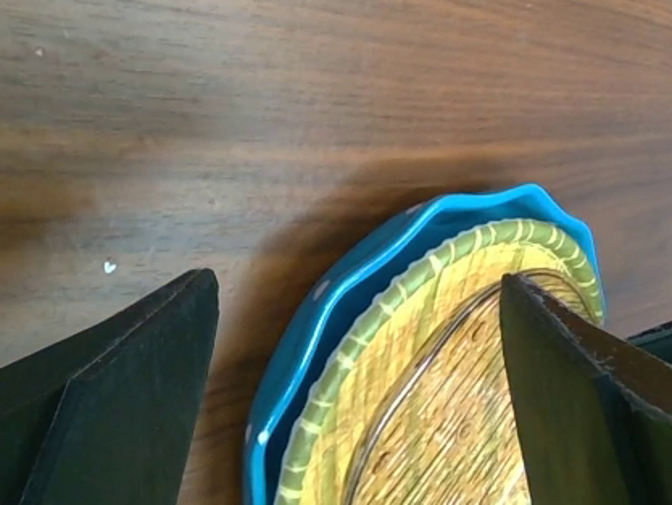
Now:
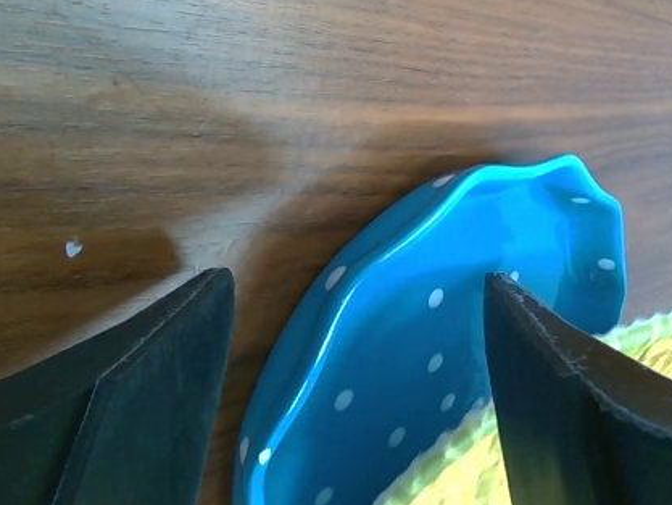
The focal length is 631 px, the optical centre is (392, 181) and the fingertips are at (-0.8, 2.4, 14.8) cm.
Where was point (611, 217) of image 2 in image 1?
[581, 240]
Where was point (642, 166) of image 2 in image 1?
[622, 194]
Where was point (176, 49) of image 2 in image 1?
[186, 111]
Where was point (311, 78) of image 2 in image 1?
[297, 128]
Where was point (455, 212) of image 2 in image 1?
[423, 234]
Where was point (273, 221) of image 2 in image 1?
[270, 245]
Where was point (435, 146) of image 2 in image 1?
[411, 180]
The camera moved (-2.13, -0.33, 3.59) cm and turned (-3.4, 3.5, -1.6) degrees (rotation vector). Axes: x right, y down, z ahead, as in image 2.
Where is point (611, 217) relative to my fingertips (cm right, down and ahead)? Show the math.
In image 1: (581, 240)
Lens distortion: small
Corrected for the turn = (581, 240) rotated by (3.4, -3.5, 1.6) degrees = (538, 206)
Disparity in x = 538 − 611 = -73 px
Pixels from centre = 538 − 392 = 146 px
Depth = (focal length × move right − pixels from centre × move ahead) / disparity = (631 × (-2.13) − 146 × 3.59) / (-73) = (-1344.03 − 524.14) / (-73) = -1868.17 / (-73) = 25.6 cm
Right of the camera = (x − centre x) × depth / focal length = (611 − 392) × 25.6 / 631 = 8.9 cm
Down from the camera = (y − centre y) × depth / focal length = (217 − 181) × 25.6 / 631 = 1.5 cm
Offset = (right, down, depth) − fingertips = (8.9, 1.5, 25.6) − (-0.8, 2.4, 14.8) = (9.7, -0.9, 10.8) cm
Between the fingers? no
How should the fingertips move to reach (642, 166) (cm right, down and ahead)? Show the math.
In image 1: (622, 194)
Lens distortion: small
Corrected for the turn = (622, 194) rotated by (3.4, -3.5, 1.6) degrees = (579, 162)
Disparity in x = 579 − 642 = -63 px
Pixels from centre = 579 − 392 = 187 px
Depth = (focal length × move right − pixels from centre × move ahead) / disparity = (631 × (-2.13) − 187 × 3.59) / (-63) = (-1344.03 − 671.33) / (-63) = -2015.36 / (-63) = 32.0 cm
Right of the camera = (x − centre x) × depth / focal length = (642 − 392) × 32.0 / 631 = 12.7 cm
Down from the camera = (y − centre y) × depth / focal length = (166 − 181) × 32.0 / 631 = -0.8 cm
Offset = (right, down, depth) − fingertips = (12.7, -0.8, 32.0) − (-0.8, 2.4, 14.8) = (13.5, -3.2, 17.2) cm
Between the fingers? no
